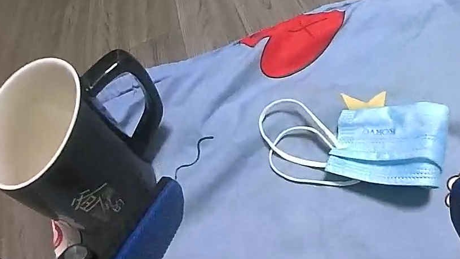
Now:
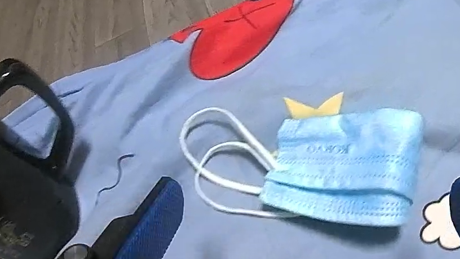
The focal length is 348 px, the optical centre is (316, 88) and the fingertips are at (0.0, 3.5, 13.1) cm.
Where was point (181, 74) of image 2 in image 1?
[252, 72]
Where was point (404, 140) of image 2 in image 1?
[437, 125]
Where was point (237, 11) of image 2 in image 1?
[297, 22]
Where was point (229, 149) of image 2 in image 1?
[297, 132]
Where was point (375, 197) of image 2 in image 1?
[416, 165]
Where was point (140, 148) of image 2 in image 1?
[219, 131]
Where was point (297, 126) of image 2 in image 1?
[353, 114]
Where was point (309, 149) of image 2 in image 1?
[363, 132]
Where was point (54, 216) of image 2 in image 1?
[137, 187]
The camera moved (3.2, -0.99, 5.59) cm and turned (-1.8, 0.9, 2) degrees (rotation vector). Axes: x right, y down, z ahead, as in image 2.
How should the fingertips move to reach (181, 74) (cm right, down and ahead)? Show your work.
In image 1: (252, 72)
Lens distortion: too large to triangulate
Depth by eye ≈ 21.0 cm
Right of the camera ≈ -8.7 cm
Down from the camera ≈ -0.9 cm
From the fingertips = (right, down, depth) − fingertips = (-8.7, -0.9, 21.0) − (0.0, 3.5, 13.1) = (-8.7, -4.4, 7.9) cm
Would the fingertips close on that exact spot? no
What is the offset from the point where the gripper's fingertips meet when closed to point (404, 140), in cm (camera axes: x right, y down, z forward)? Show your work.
In image 1: (437, 125)
Lens distortion: small
Without the rotation = (437, 125) rotated by (1.8, -0.9, -2) degrees = (432, 110)
Shift in y = 110 − 140 = -30 px
Pixels from centre = 110 − 88 = 22 px
Depth = (focal length × move down − pixels from centre × move ahead) ÷ shift = (348 × (-0.99) − 22 × 5.59) ÷ (-30) = (-344.52 − 122.98) ÷ (-30) = -467.5 ÷ (-30) = 15.6 cm
Right of the camera = (x − centre x) × depth ÷ focal length = (404 − 316) × 15.6 ÷ 348 = 3.9 cm
Down from the camera = (y − centre y) × depth ÷ focal length = (140 − 88) × 15.6 ÷ 348 = 2.3 cm
From the fingertips = (right, down, depth) − fingertips = (3.9, 2.3, 15.6) − (0.0, 3.5, 13.1) = (3.9, -1.2, 2.5) cm
Would the fingertips close on that exact spot? no
